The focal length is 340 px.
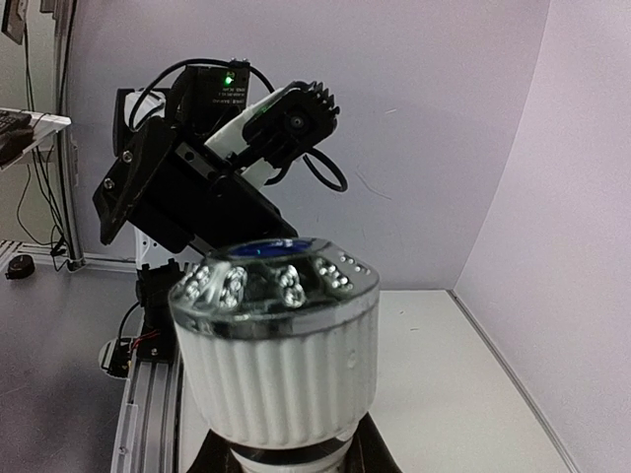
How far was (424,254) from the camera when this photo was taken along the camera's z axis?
905mm

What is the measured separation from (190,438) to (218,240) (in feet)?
1.31

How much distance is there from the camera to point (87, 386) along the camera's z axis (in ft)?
1.48

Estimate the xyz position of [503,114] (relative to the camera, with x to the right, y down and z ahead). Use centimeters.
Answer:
(51.0, -32.0, 75.0)

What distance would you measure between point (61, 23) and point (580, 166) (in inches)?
43.97

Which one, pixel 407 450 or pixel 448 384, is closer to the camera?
pixel 407 450

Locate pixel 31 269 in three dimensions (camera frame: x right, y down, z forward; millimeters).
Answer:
(-661, 77, 623)

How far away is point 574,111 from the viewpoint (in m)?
0.59

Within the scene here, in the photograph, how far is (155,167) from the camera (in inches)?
6.02

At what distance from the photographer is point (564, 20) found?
22.62 inches

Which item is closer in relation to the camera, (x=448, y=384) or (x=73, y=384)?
(x=73, y=384)

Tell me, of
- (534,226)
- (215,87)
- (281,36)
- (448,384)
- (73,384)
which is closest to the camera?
(215,87)

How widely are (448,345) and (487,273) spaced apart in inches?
10.38

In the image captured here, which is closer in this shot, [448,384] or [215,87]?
[215,87]

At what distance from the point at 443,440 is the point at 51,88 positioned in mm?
996

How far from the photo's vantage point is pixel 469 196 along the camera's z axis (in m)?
0.85

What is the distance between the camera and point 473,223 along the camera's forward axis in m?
0.89

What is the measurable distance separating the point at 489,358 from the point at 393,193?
18.58 inches

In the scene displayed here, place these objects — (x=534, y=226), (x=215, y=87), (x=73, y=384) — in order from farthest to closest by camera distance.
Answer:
(x=534, y=226) > (x=73, y=384) > (x=215, y=87)

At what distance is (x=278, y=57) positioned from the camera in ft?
1.96

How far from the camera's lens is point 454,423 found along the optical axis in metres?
0.54

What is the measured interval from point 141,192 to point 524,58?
948mm

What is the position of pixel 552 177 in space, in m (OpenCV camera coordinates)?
(0.590, -0.143, 0.667)
